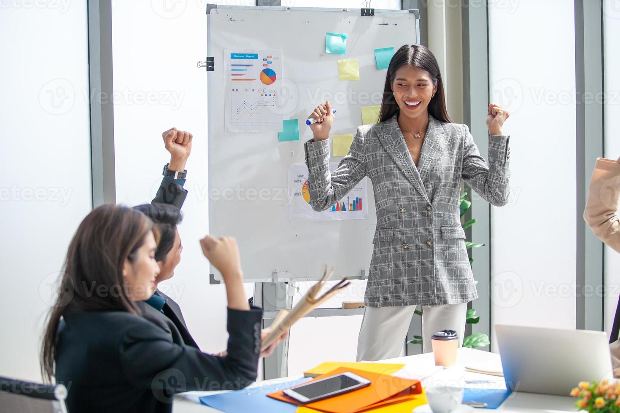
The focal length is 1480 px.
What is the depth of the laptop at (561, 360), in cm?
412.9
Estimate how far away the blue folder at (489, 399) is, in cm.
429.3
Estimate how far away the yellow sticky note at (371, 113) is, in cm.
549.8
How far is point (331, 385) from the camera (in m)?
4.42
